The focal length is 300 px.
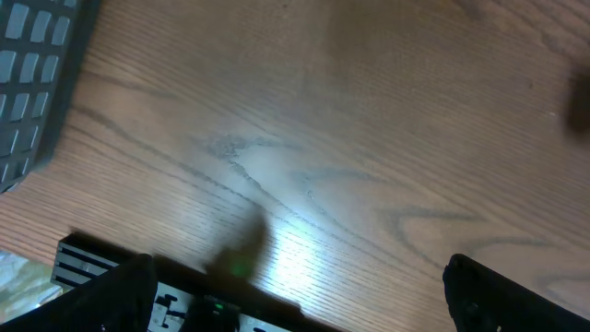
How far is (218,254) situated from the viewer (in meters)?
0.366

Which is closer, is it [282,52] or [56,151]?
[282,52]

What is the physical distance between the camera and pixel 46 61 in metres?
0.272

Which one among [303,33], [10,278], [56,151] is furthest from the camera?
[10,278]

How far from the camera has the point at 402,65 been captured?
30.7 cm

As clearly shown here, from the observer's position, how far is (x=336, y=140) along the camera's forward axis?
0.328 meters

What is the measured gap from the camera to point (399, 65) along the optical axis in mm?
306

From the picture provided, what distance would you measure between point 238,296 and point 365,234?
0.179m

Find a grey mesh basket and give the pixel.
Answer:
(38, 64)

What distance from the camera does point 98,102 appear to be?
1.085 feet

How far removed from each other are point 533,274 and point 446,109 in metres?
0.228

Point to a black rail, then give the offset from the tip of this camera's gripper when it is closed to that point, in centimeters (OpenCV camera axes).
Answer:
(88, 261), offset (-24.9, 7.9, 25.9)

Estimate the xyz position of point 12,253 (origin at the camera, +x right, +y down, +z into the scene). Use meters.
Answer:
(-0.364, 0.110, 0.379)

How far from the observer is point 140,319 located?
0.294 feet

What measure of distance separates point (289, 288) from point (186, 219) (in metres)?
0.152

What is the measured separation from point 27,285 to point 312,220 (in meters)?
0.385

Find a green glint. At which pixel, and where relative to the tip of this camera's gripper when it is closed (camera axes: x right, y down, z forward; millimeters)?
[234, 267], offset (-76, 91, 274)

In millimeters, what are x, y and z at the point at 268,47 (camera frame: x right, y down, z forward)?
(-30, -123, 309)

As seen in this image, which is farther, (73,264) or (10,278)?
(10,278)

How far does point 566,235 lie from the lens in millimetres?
339
